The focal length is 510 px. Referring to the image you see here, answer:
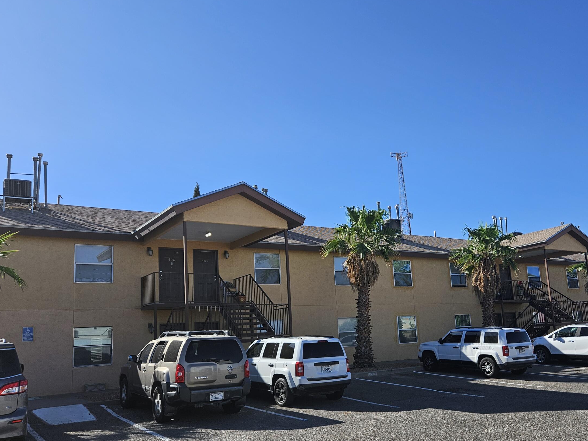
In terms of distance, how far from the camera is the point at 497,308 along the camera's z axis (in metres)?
26.4

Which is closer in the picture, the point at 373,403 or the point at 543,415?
the point at 543,415

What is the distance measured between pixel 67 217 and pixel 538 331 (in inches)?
874

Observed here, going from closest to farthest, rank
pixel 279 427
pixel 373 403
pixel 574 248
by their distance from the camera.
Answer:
pixel 279 427 → pixel 373 403 → pixel 574 248

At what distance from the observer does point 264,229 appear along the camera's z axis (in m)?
18.4

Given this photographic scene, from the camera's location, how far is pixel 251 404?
12.5 m

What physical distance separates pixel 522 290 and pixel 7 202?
2369cm

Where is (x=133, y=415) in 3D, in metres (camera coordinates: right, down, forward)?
(-3.65, 4.46, 11.68)

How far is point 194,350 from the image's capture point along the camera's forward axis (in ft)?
34.2

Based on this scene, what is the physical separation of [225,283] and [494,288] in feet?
39.3

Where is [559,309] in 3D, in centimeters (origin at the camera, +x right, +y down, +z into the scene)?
(1370, 460, 2502)

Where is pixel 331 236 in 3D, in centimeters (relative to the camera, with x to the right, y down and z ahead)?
(187, 81, 2480)

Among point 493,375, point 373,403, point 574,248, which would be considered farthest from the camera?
point 574,248

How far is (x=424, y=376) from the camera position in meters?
16.7

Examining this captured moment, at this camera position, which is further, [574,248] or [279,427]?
[574,248]

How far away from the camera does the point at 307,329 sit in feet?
68.1

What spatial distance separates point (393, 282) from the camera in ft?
76.3

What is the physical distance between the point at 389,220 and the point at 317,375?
1671cm

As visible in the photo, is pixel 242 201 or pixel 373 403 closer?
pixel 373 403

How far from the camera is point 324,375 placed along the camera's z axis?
11932mm

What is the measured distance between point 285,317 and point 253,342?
4.69 m

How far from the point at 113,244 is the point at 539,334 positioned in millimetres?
20697

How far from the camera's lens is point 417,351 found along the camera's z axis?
2264 centimetres
